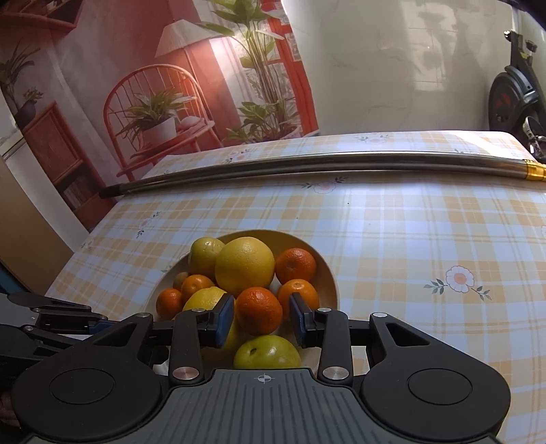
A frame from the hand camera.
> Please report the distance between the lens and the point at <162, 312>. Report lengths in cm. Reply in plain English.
I'd estimate 23.8 centimeters.
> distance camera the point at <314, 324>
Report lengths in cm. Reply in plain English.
The point at <314, 324> sits about 9.7 centimeters away.
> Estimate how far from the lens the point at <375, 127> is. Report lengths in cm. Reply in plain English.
That's 125.1 centimeters.
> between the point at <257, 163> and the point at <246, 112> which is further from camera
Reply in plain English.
Probably the point at <246, 112>.
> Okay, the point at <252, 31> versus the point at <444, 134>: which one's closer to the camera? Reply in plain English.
The point at <444, 134>, I think.
